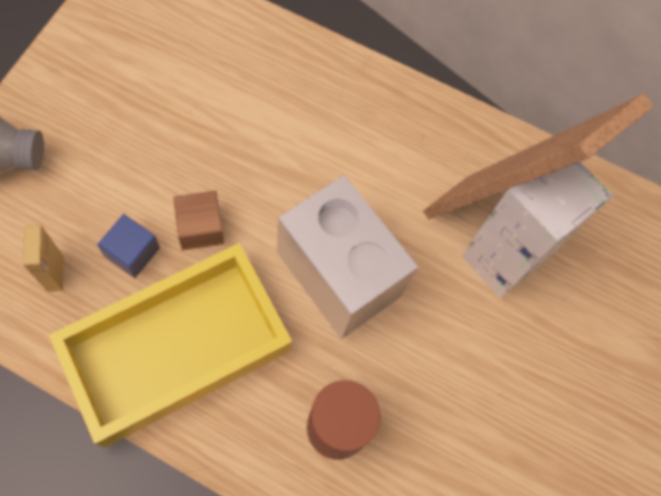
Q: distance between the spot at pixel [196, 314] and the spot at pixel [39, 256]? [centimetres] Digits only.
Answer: 11.6
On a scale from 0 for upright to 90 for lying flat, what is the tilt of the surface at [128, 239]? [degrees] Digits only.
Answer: 90
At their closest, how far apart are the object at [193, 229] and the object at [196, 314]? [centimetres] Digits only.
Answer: 1.4
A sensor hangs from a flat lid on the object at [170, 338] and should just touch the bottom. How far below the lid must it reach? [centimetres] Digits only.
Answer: 2.5
